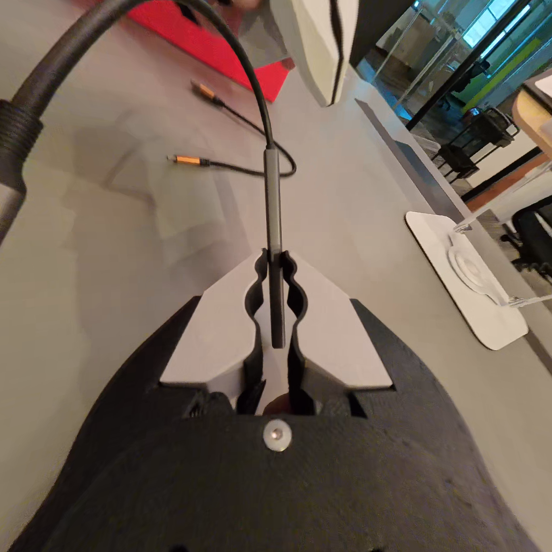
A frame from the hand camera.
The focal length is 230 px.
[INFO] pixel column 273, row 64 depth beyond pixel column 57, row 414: 7.9 inches
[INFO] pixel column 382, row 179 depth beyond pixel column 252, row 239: 7.5 inches
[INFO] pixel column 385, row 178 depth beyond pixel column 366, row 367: 13.5 inches
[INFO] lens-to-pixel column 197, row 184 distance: 8.5 inches
